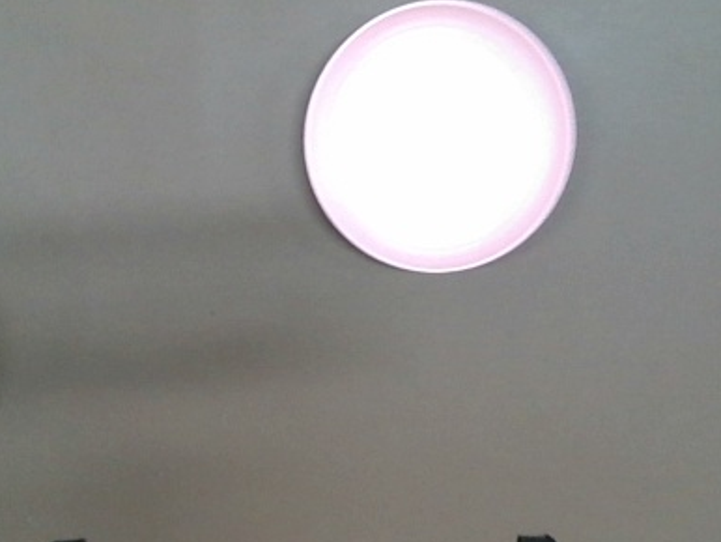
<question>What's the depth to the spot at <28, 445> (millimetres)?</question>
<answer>601</answer>
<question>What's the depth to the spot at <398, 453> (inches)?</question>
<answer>23.8</answer>
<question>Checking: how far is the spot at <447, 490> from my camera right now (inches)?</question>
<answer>24.1</answer>
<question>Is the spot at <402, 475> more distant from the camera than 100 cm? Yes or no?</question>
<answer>no</answer>
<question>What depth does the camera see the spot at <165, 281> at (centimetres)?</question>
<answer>57.5</answer>
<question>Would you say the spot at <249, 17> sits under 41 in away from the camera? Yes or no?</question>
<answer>yes</answer>
